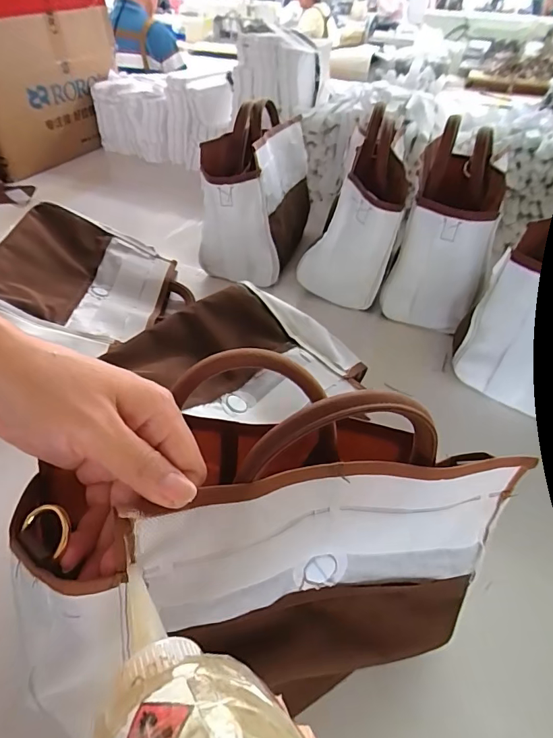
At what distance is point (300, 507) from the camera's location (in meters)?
0.238

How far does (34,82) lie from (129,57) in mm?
1181

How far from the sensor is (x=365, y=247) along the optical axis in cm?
58.4

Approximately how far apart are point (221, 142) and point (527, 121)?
55.0 cm

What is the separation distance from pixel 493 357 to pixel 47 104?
3.382 ft

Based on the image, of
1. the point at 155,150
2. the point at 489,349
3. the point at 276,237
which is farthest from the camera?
the point at 155,150

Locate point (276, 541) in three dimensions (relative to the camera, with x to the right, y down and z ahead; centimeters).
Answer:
(0.0, 9.3, 23.4)

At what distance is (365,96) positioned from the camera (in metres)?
0.784

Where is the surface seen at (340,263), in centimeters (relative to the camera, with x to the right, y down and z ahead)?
(9.0, -14.9, 61.4)

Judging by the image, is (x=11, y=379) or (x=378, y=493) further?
(x=378, y=493)

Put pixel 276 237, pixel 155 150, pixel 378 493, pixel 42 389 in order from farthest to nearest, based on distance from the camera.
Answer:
pixel 155 150
pixel 276 237
pixel 378 493
pixel 42 389

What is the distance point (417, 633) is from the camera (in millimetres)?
285

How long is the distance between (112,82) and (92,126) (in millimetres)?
111

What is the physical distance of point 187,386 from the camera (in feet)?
0.819

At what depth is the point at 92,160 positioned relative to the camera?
1076mm

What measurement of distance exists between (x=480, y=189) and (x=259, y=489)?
0.543 m

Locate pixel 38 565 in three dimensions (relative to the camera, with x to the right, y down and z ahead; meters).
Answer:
(-0.108, 0.089, 0.197)

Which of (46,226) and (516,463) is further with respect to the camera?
(46,226)

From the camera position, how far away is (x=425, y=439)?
23.2 centimetres

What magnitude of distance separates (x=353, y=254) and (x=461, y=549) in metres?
0.421

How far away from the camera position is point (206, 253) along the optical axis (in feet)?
2.231

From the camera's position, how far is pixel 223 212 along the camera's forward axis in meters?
0.609

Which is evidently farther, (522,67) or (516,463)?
(522,67)
